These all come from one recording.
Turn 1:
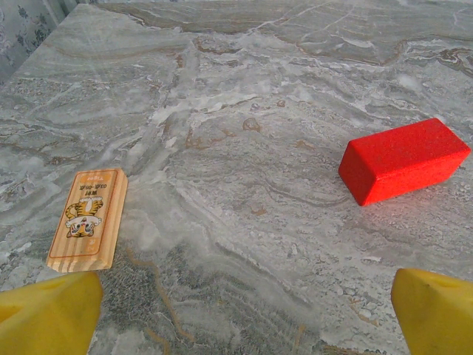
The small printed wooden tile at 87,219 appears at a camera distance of sixteen centimetres.
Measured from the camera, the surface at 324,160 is twenty centimetres away.
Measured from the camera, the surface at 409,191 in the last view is seventeen centimetres away.
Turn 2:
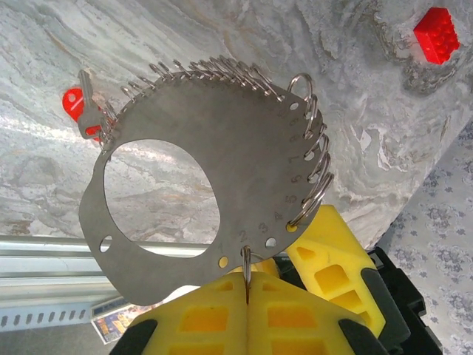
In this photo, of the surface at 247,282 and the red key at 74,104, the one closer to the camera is the surface at 247,282.
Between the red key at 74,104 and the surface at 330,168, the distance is thirty-two centimetres.
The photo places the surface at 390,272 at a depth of sixteen centimetres.
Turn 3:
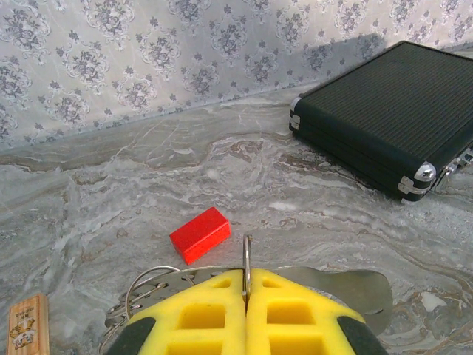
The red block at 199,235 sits thirty-one centimetres from the camera.
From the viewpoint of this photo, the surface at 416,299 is twenty-eight centimetres away.
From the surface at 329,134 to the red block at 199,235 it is twenty-one centimetres.
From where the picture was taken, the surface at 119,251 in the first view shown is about sixteen centimetres away.
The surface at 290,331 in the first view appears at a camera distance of fourteen centimetres.
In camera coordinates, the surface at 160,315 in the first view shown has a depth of fourteen centimetres.
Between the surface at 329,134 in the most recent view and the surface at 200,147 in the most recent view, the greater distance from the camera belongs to the surface at 200,147 in the most recent view.
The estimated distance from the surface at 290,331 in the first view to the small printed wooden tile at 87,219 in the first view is twelve centimetres.
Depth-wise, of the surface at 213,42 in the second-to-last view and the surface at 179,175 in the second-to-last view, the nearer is the surface at 213,42 in the second-to-last view.
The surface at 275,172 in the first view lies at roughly nineteen centimetres from the camera.
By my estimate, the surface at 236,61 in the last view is fifty-two centimetres from the camera.
